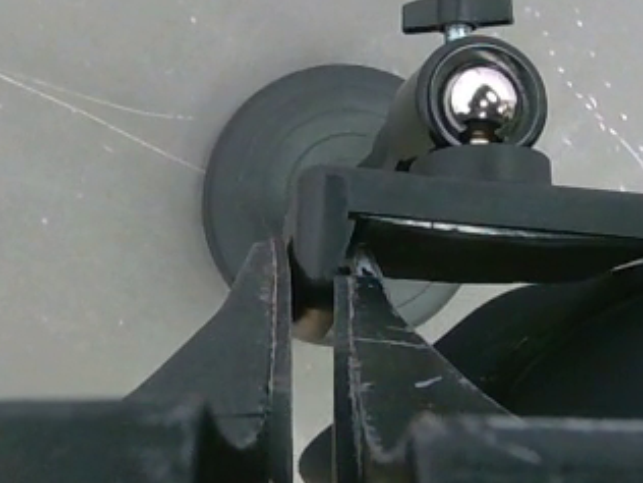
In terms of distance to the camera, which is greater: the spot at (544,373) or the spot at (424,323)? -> the spot at (424,323)
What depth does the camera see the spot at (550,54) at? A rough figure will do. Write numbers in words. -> three hundred forty-three millimetres
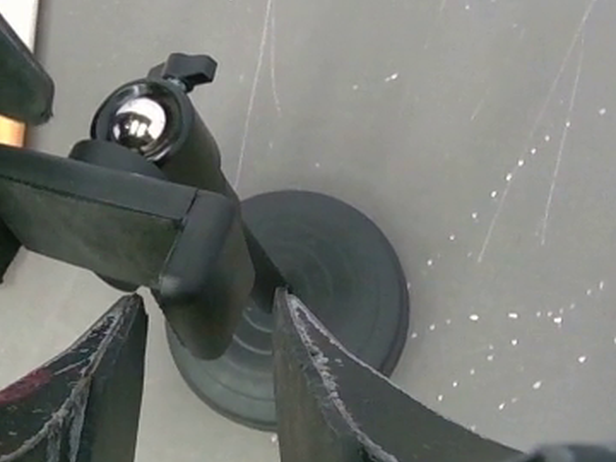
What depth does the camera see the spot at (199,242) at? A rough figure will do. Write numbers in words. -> one hundred twenty-six millimetres
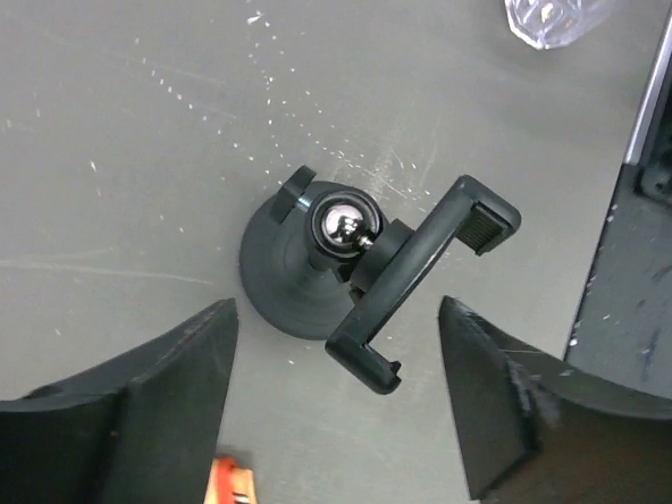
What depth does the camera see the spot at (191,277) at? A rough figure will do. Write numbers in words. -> three hundred thirteen millimetres
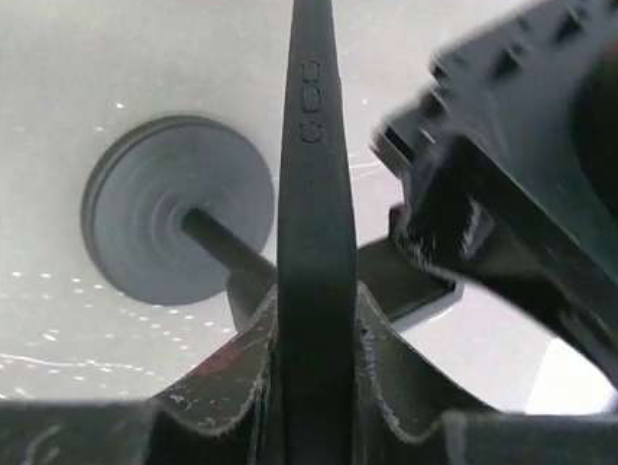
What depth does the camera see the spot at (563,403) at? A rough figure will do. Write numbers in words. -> six hundred forty-one millimetres
